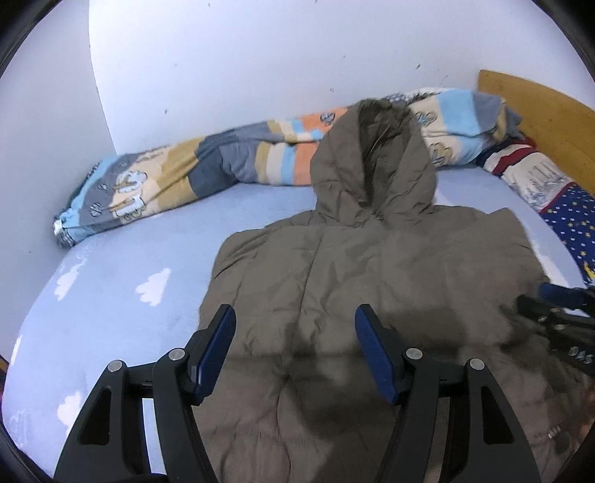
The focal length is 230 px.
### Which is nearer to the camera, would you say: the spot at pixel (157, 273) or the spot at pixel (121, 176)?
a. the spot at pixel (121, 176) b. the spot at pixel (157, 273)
b. the spot at pixel (157, 273)

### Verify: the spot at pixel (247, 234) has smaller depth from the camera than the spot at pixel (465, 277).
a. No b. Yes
a. No

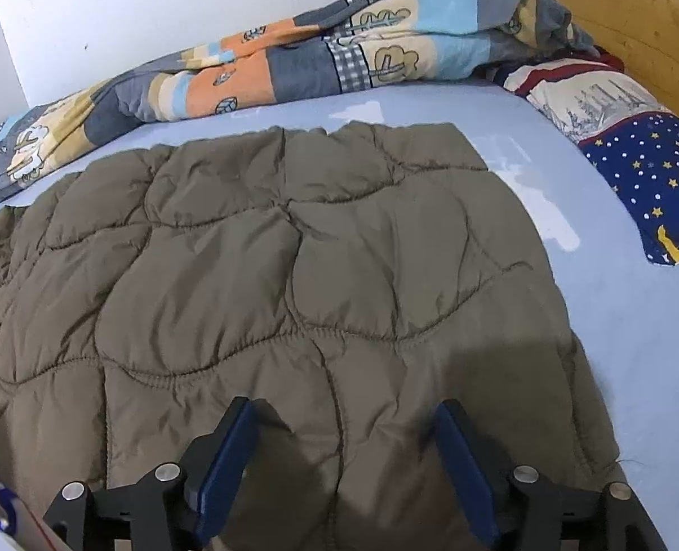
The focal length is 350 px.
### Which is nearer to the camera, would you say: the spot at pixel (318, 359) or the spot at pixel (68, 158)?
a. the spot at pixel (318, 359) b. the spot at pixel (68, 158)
a. the spot at pixel (318, 359)

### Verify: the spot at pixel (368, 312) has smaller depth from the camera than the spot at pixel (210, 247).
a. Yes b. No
a. Yes

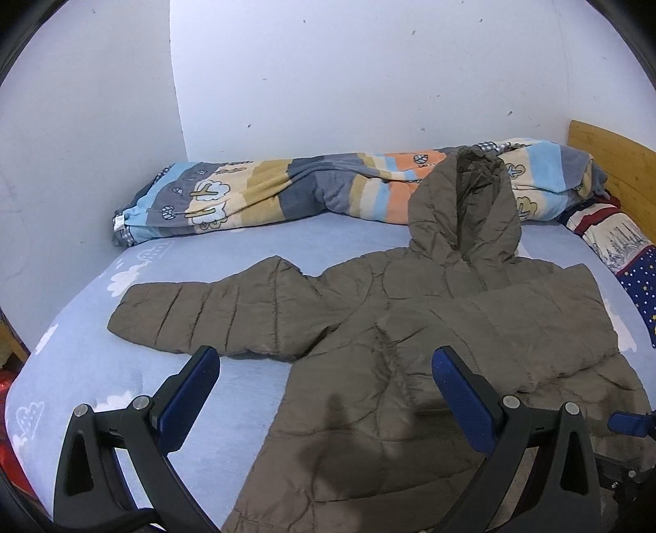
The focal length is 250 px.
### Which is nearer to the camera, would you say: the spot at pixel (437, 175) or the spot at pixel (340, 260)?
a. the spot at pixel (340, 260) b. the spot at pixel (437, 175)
b. the spot at pixel (437, 175)

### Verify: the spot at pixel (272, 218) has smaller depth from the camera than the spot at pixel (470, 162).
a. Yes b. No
b. No

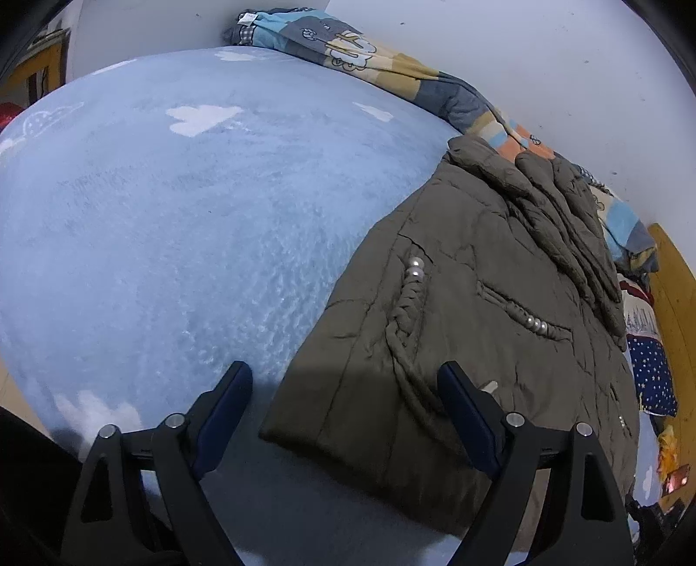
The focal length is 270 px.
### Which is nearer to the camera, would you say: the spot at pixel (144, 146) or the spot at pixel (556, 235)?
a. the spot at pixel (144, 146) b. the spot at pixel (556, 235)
a. the spot at pixel (144, 146)

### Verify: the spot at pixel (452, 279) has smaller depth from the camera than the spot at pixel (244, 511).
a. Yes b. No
b. No

